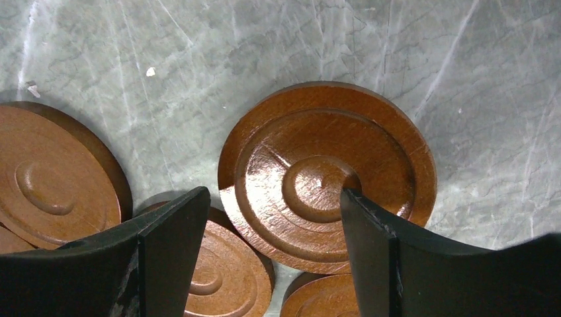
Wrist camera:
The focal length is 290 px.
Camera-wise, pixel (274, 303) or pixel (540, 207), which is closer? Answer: pixel (540, 207)
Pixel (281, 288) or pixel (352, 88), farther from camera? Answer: pixel (281, 288)
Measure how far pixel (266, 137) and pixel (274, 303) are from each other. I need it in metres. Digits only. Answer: 0.129
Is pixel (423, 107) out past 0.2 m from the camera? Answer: no
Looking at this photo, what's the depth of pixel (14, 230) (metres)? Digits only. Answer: 0.202
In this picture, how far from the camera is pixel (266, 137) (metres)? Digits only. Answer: 0.140
